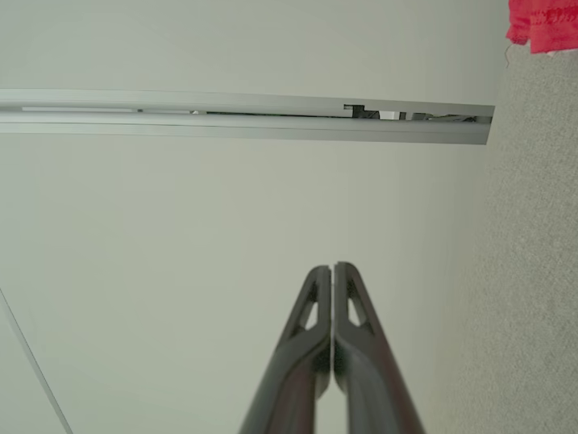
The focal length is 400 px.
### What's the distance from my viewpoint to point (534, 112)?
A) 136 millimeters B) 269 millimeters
B)

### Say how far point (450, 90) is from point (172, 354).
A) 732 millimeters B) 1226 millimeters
A)

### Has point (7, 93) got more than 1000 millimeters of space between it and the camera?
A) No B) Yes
A)

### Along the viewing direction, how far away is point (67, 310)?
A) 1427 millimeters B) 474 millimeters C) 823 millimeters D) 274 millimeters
C)

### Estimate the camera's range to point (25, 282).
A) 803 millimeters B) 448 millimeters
A)

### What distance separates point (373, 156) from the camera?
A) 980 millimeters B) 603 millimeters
B)

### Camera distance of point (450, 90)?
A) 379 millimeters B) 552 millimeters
B)

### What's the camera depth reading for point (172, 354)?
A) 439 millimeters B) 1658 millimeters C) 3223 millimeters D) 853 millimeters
D)

